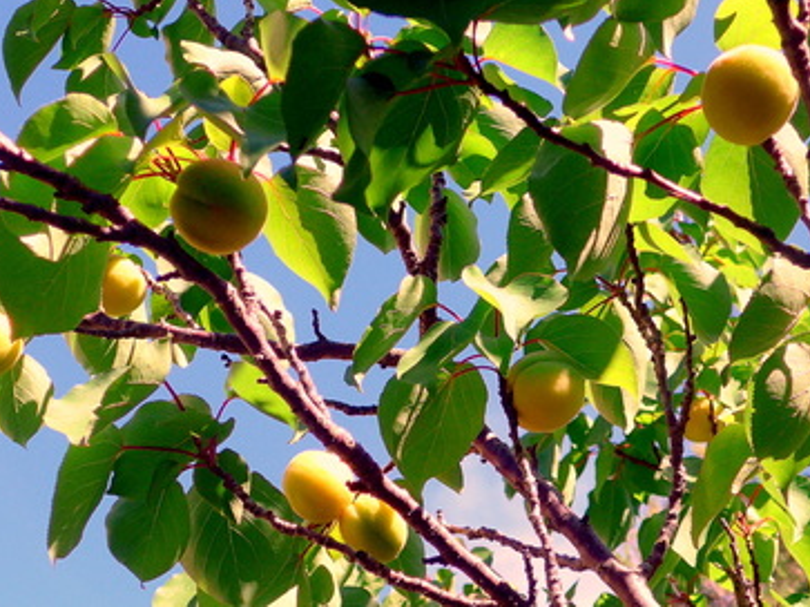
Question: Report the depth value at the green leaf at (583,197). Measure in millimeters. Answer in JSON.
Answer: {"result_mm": 680}

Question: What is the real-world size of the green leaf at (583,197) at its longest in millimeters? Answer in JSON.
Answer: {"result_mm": 68}

